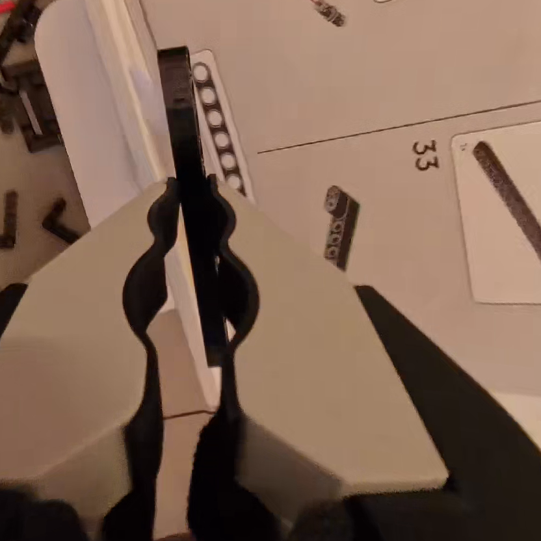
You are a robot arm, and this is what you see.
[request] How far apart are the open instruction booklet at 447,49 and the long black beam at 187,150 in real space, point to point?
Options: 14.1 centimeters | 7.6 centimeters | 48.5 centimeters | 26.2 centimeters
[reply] 7.6 centimeters
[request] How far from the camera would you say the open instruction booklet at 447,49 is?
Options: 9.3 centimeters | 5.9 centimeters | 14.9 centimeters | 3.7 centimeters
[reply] 14.9 centimeters
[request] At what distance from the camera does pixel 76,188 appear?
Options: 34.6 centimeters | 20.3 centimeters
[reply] 34.6 centimeters
